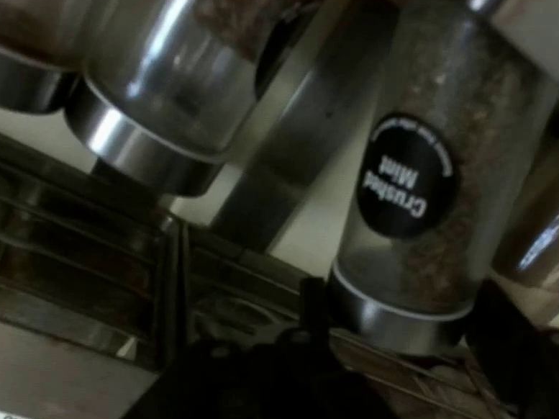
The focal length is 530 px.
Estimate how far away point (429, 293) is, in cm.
13.8
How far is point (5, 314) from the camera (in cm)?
11.8
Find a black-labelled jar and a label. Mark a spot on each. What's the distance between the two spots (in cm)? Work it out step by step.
Black-labelled jar: at (467, 99), depth: about 11.6 cm
Label: at (409, 178), depth: about 12.7 cm
Difference in the image plane: about 1.9 cm
Depth difference = 12.7 - 11.6 = 1.1 cm
Distance = sqrt(difference in the image plane^2 + depth difference^2) = sqrt(1.9^2 + 1.1^2) = 2.2 cm
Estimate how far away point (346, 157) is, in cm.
19.5
